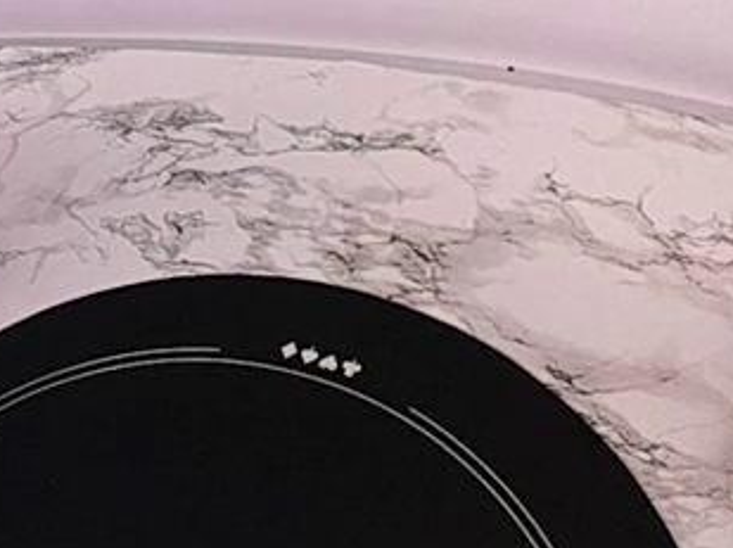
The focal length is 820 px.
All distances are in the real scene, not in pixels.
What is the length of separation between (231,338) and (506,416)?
0.140 m

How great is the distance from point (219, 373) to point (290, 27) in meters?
0.272

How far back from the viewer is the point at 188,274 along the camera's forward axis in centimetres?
43.3

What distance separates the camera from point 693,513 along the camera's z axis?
12.38 inches

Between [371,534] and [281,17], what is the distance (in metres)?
0.363

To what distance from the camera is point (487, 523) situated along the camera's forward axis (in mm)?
324

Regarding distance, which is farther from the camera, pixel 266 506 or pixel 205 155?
pixel 205 155

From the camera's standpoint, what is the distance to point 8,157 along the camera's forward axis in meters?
0.527

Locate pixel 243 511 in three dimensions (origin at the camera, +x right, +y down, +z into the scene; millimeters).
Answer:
(-53, 103, 342)

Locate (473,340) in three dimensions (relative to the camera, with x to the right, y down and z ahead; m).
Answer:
(0.050, 0.031, 0.380)

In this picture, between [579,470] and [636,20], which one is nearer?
[579,470]

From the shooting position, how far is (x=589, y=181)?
43.2cm

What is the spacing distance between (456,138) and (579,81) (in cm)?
9.0

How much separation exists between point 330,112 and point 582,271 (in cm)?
18.7

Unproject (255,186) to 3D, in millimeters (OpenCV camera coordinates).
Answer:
(-63, -51, 466)

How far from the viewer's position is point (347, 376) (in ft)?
1.237

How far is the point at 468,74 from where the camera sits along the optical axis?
1.646ft

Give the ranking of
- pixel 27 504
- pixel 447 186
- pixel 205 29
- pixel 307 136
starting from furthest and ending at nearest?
1. pixel 205 29
2. pixel 307 136
3. pixel 447 186
4. pixel 27 504

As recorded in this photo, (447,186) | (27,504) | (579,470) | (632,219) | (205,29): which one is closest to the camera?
(579,470)

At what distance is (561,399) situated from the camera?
13.93 inches

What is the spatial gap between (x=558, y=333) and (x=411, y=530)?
0.384 feet

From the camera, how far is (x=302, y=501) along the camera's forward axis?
0.341 metres

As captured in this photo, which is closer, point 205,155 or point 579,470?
point 579,470
